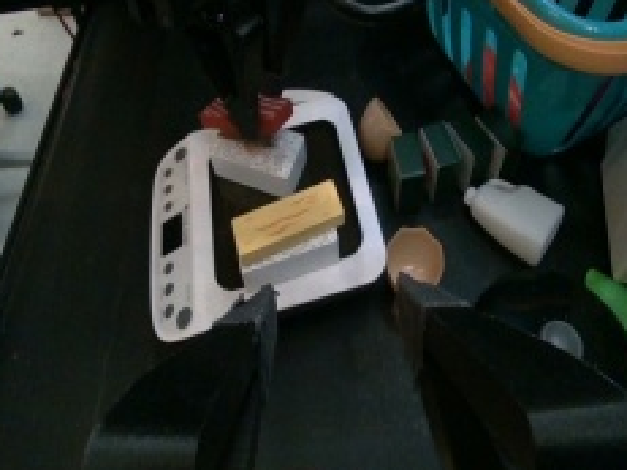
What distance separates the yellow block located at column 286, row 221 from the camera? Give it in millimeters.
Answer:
About 296 mm
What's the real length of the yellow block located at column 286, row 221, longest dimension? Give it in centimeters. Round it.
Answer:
About 7 cm
